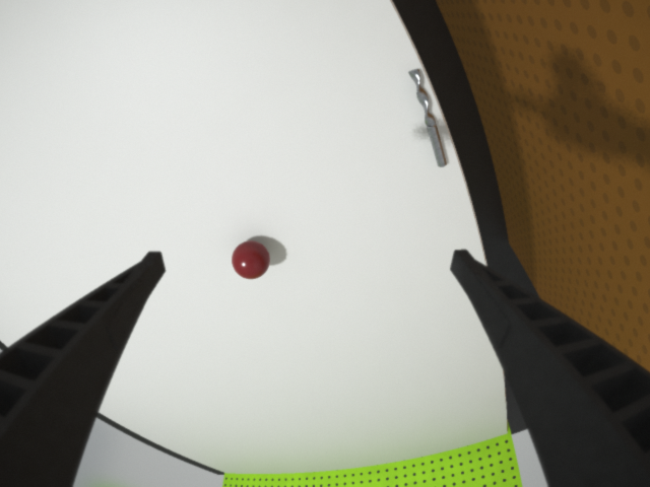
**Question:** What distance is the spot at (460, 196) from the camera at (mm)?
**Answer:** approximately 303 millimeters

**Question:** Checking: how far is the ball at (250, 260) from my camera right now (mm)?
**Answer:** approximately 310 millimeters

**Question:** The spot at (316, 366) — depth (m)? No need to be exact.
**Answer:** approximately 0.50 meters

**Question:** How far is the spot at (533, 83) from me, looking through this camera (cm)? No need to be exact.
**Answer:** approximately 53 centimeters

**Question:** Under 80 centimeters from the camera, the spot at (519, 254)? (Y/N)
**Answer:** N

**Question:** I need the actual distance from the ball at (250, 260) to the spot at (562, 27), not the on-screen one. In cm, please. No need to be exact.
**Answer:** approximately 55 centimeters

